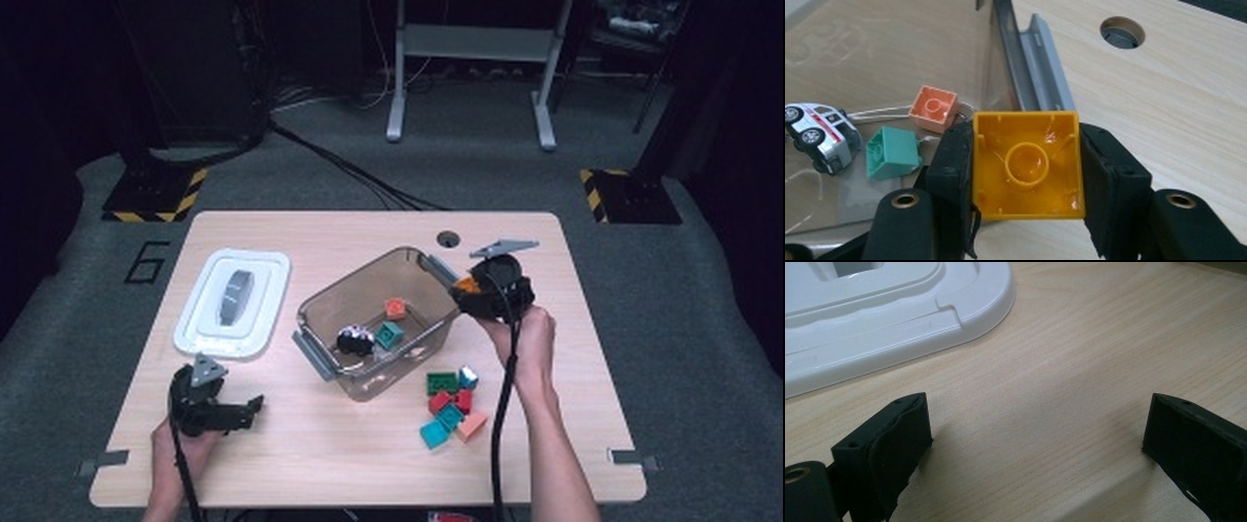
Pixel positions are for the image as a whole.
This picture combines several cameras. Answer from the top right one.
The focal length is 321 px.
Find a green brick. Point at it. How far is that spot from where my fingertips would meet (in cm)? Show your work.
Where the fingertips would meet: pixel (1021, 151), depth: about 11.2 cm
Green brick: pixel (892, 152), depth: about 24.7 cm
Forward = object depth - fingertip depth = 24.7 - 11.2 = 13.5 cm
Right of the fingertips: about -8.9 cm
Down from the fingertips: about 1.1 cm
Distance = sqrt(forward^2 + right^2 + down^2) = sqrt(13.5^2 + (-8.9)^2 + 1.1^2) = 16.2 cm
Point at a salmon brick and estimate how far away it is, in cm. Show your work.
Position in the image: (936, 107)
Edges: (924, 130), (944, 90)
Size in the image = sqrt((944 - 924)^2 + (130 - 90)^2) = 45 px
Actual size: about 3.8 cm
Depth = focal length * actual size / size in the image = 321 * 3.8 / 45 = 27.1 cm
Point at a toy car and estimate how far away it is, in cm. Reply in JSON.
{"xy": [819, 135], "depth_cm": 23.7}
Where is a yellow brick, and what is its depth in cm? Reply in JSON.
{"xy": [1029, 166], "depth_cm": 9.7}
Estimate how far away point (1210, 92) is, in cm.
31.6
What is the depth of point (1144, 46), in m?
0.344
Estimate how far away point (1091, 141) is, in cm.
9.0
